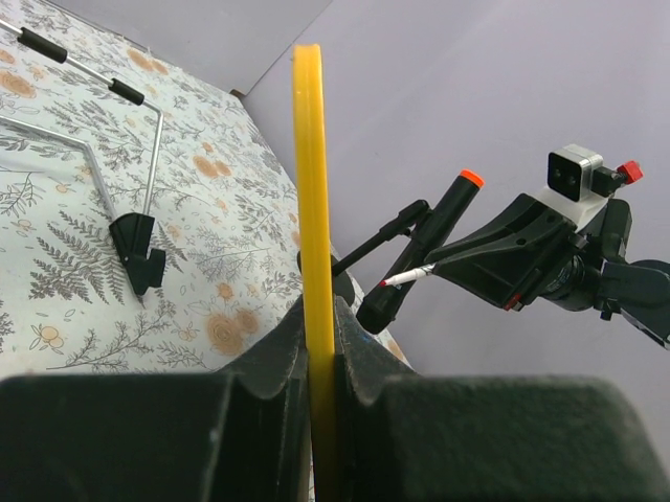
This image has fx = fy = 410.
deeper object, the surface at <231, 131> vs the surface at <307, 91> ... The surface at <231, 131>.
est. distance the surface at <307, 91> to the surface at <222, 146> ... 59.0 centimetres.
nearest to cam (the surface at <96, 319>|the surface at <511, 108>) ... The surface at <96, 319>.
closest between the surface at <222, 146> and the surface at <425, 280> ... The surface at <222, 146>.
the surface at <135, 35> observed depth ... 65.0 centimetres.
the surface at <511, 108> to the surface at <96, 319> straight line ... 64.8 centimetres.
